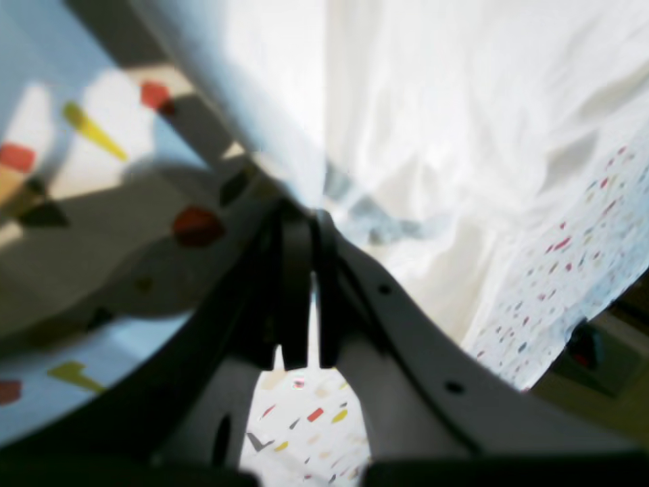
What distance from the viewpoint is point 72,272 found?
0.089 meters

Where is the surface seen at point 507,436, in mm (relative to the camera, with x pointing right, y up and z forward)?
(25, -26, 51)

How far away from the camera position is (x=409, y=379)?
2.42 inches

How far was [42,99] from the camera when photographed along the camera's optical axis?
0.071 metres

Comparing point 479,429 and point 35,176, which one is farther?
point 35,176

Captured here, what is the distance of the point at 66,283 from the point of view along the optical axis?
8.9 centimetres

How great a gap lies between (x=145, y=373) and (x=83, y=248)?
45mm

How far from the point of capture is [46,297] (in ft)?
0.290

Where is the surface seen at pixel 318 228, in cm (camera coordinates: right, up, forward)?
(-0.2, 0.4, 10.1)

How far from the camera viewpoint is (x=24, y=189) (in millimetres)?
77

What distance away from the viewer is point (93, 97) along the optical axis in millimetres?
76

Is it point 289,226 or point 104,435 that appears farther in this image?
point 289,226

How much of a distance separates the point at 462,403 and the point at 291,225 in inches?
2.28

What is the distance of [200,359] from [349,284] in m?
0.038

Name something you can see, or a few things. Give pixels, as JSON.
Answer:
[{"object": "T-shirt", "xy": [447, 135]}]

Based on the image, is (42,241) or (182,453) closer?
(182,453)

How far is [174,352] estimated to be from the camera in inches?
2.59
